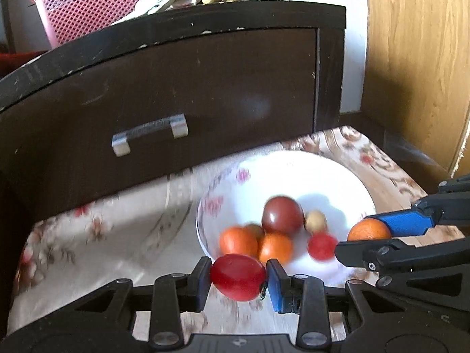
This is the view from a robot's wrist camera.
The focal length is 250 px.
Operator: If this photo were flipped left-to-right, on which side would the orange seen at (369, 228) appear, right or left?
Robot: left
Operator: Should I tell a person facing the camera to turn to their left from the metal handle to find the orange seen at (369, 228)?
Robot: yes
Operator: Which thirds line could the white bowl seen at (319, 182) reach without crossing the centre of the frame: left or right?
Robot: right
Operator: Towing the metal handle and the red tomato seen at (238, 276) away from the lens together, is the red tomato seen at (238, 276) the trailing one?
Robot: yes
